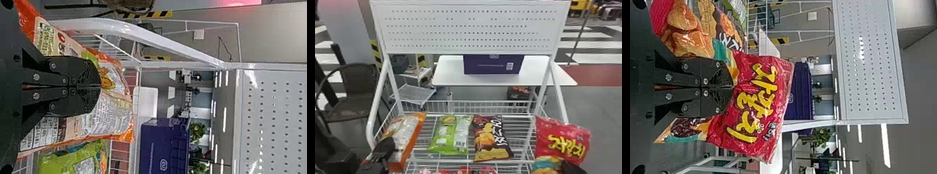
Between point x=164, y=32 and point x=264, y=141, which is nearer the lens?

It looks like point x=264, y=141 is nearer.

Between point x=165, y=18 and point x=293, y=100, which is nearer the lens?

It looks like point x=293, y=100 is nearer.

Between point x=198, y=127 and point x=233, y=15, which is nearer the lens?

It looks like point x=233, y=15 is nearer.

